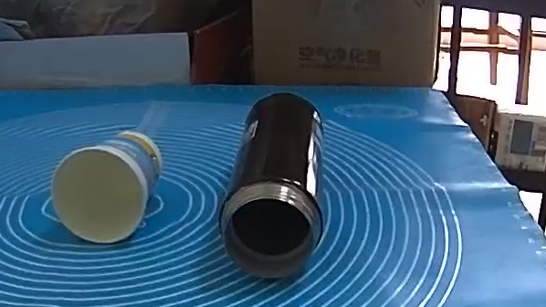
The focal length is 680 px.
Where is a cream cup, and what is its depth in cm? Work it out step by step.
Pixel: (102, 187)
Endpoints: (56, 167), (150, 199)
Size in the image = √((150 − 56)² + (199 − 167)²) = 99 px
True size ≈ 7.1 cm
Depth = focal length × true size / size in the image = 680 × 7.1 / 99 = 48.8 cm
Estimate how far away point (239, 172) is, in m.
0.452
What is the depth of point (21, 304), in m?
0.417
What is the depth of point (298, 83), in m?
0.885
